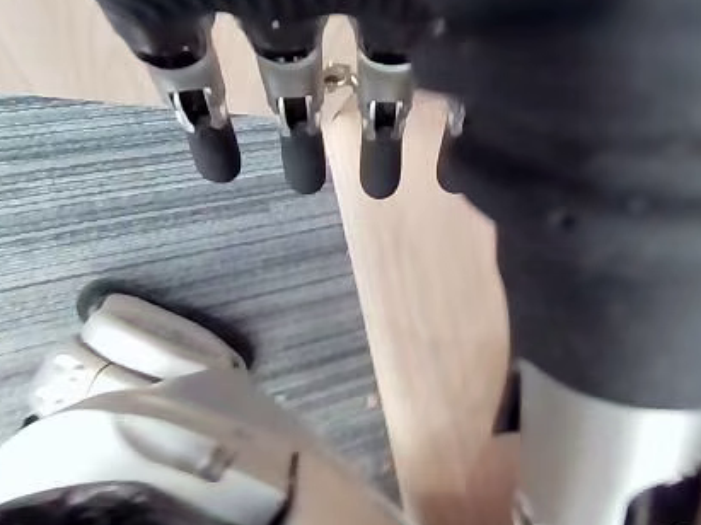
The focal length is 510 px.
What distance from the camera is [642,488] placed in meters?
0.06

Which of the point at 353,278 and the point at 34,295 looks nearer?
the point at 34,295

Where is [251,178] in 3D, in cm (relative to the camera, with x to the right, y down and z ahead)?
(-11.4, -9.9, 61.4)

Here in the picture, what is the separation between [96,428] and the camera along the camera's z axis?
13.4cm

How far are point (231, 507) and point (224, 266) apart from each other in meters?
0.49

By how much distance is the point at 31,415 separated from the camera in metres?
0.53

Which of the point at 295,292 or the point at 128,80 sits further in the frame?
the point at 295,292

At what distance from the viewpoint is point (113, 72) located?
460 millimetres

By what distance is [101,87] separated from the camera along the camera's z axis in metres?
0.49

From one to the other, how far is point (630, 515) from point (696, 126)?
5.0 cm

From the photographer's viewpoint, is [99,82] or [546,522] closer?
[546,522]

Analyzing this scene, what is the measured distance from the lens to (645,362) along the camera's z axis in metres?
0.05

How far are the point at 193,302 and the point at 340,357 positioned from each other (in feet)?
0.60

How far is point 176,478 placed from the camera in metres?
0.12

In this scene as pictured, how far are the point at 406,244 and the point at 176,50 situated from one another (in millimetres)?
483

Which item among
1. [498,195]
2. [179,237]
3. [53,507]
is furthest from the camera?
[179,237]

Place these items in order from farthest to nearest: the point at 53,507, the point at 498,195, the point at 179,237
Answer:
the point at 179,237 → the point at 53,507 → the point at 498,195

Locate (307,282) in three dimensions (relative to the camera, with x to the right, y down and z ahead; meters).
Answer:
(-0.050, 0.024, 0.624)

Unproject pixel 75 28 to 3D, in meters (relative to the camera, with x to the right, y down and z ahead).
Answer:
(-0.195, -0.167, 0.383)

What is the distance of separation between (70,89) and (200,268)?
0.21m

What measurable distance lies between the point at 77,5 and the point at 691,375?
41.3cm

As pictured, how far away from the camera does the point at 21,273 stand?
538 millimetres

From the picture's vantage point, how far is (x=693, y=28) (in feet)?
0.10
